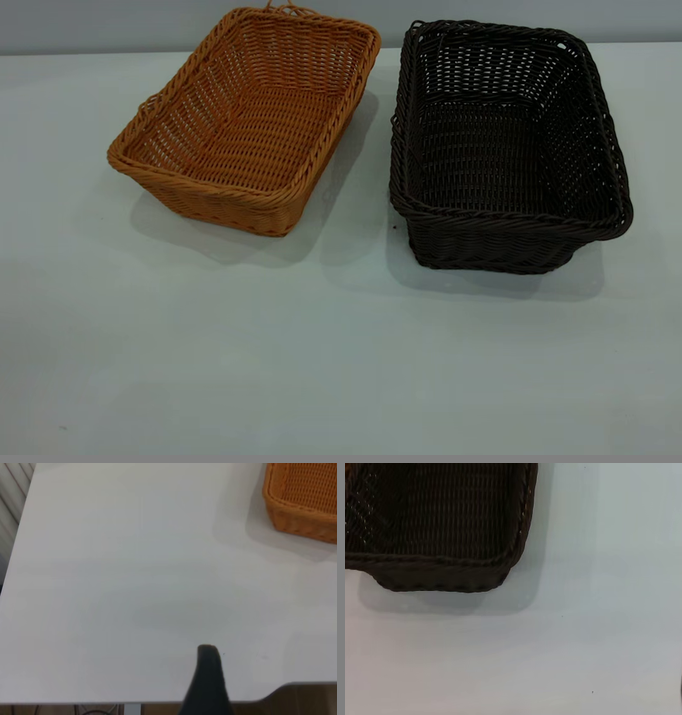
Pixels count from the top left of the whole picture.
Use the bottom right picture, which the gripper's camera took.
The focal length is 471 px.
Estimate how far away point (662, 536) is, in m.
0.572
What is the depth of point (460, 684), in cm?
47.6
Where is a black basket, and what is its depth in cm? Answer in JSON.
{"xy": [441, 475], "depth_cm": 63.1}
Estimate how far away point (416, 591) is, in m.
0.536
